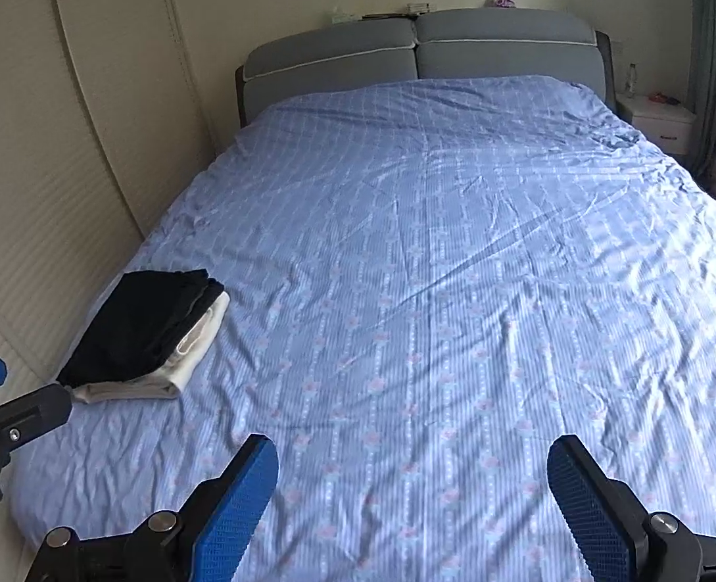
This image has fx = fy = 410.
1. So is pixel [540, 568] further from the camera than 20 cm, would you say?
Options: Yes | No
Yes
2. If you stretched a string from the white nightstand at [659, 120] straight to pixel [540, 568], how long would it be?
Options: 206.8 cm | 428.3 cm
206.8 cm
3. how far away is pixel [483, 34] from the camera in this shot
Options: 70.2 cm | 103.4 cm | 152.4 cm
152.4 cm
